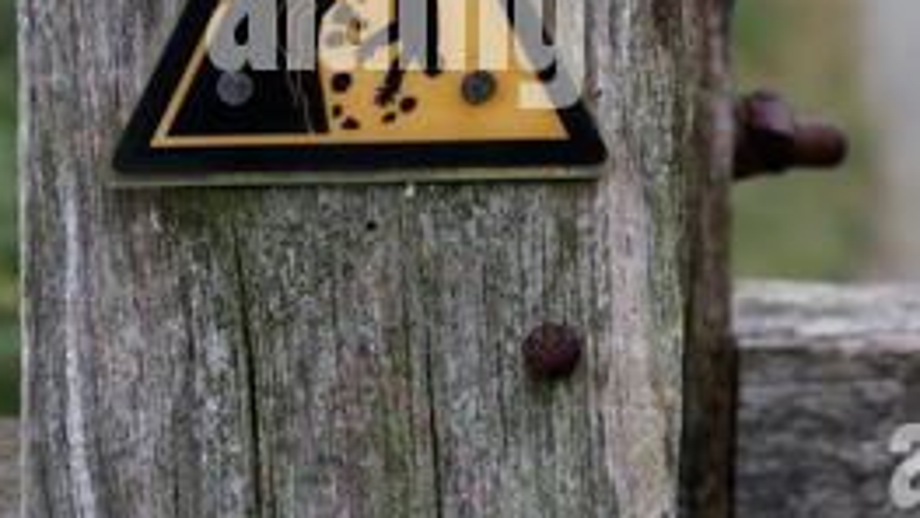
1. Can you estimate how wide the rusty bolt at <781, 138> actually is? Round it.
2 centimetres
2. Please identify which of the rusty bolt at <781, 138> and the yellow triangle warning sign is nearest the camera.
the yellow triangle warning sign
